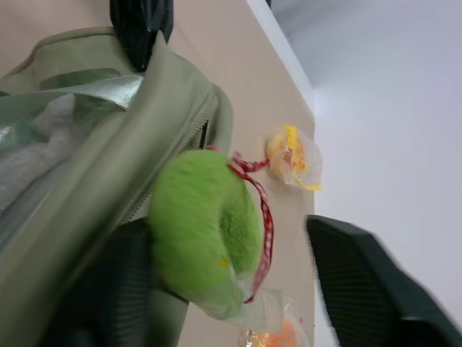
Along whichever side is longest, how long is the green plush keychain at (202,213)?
5.4 cm.
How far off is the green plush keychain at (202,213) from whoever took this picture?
8.9 cm.
